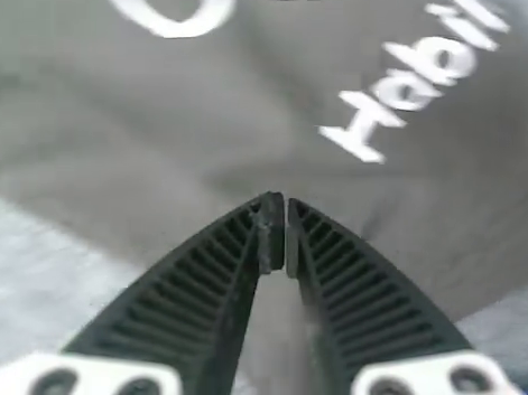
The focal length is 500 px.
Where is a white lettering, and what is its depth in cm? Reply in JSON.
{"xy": [372, 114], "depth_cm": 16.3}
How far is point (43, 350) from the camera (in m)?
0.210
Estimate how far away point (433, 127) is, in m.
0.164
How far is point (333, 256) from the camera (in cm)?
11.0
